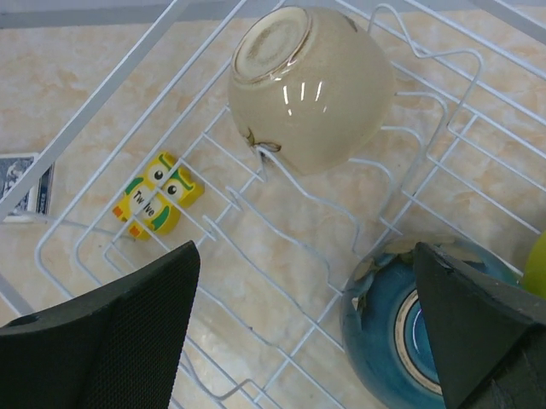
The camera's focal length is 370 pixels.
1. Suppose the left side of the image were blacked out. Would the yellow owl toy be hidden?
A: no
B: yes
B
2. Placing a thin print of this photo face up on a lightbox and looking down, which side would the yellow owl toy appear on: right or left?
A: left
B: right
A
